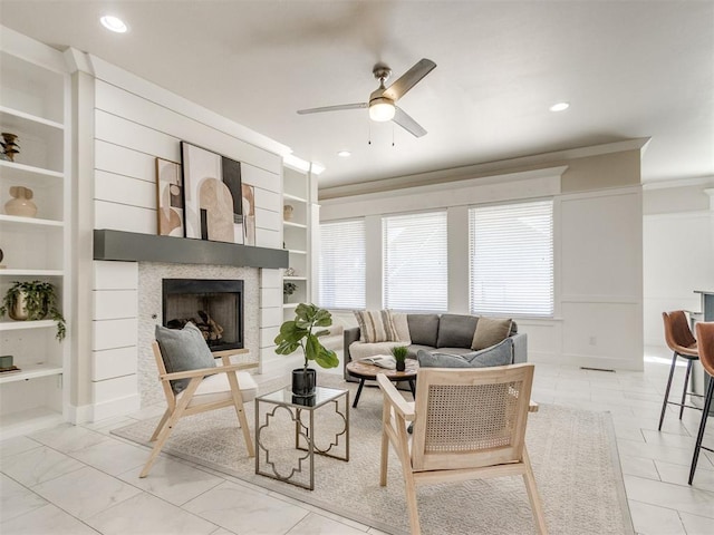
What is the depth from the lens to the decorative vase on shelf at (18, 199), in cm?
294.5
